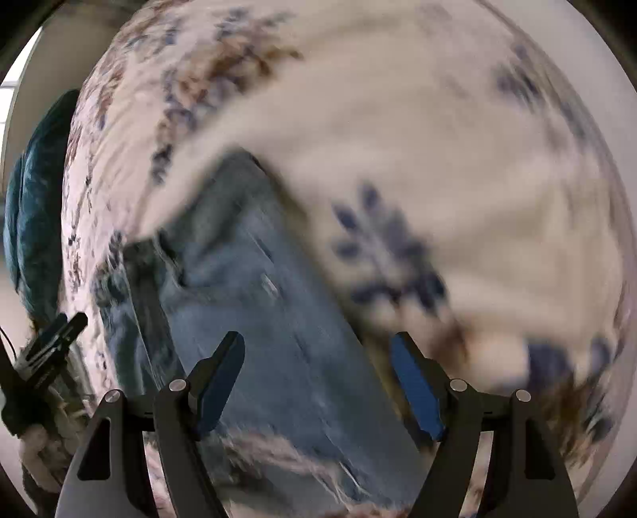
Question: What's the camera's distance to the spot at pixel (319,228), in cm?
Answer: 12.5 cm.

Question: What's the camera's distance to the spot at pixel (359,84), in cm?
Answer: 10.8 cm.

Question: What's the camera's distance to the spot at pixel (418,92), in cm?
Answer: 9.7 cm.

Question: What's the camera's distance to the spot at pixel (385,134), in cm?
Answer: 10.7 cm.

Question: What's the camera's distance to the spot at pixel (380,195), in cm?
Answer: 11.1 cm.

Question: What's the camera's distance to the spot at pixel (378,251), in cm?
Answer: 11.5 cm.

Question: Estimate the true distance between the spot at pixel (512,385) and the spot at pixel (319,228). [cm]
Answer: 13.9 cm.

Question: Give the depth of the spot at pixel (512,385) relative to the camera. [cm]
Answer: 9.1 cm.

